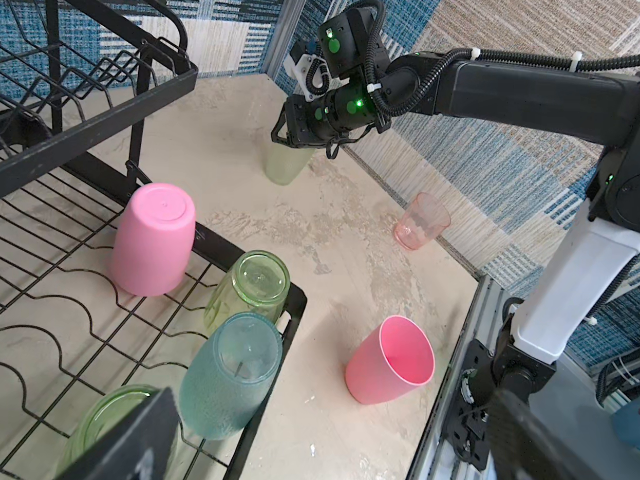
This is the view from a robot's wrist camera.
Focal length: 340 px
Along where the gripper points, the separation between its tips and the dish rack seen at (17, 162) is 103 mm.
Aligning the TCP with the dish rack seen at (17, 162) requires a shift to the left.
